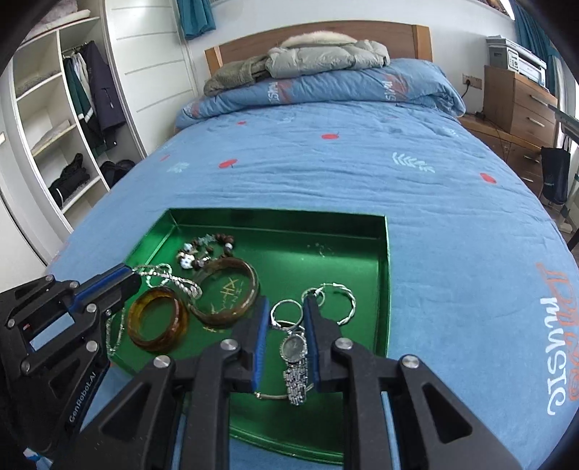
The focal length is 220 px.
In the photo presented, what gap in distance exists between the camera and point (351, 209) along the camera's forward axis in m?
0.29

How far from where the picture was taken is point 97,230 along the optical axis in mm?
403

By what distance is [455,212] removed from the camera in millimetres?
247

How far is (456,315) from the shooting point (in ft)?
0.50

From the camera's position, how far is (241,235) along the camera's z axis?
0.27 meters

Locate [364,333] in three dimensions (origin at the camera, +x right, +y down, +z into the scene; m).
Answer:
(0.064, 0.074, 0.163)

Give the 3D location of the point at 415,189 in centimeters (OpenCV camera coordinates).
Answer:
(20.0, -8.4, 29.8)

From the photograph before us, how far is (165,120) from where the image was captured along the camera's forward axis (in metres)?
1.23

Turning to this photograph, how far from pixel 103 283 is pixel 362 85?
3.582 ft

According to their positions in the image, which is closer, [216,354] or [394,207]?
[216,354]

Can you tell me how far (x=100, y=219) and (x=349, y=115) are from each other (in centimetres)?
83.4

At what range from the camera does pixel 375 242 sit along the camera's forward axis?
0.22m

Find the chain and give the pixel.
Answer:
(169, 278)

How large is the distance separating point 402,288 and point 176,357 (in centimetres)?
22.4

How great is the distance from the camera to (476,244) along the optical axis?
200 mm

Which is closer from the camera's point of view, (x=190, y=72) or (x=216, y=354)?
(x=216, y=354)

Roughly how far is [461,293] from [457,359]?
7.0 centimetres

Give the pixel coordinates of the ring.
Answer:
(285, 312)

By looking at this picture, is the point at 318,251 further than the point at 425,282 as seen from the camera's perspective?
Yes
